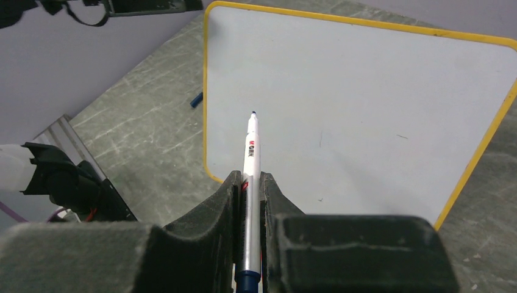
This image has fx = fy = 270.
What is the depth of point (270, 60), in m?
0.325
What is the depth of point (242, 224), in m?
0.117
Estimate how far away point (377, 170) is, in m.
0.319
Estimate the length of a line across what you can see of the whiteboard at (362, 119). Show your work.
Physical size ≈ 34.6 cm
Endpoints: (205, 99), (491, 136)
Size in pixels = √((491 - 205)² + (136 - 99)²) = 288 px
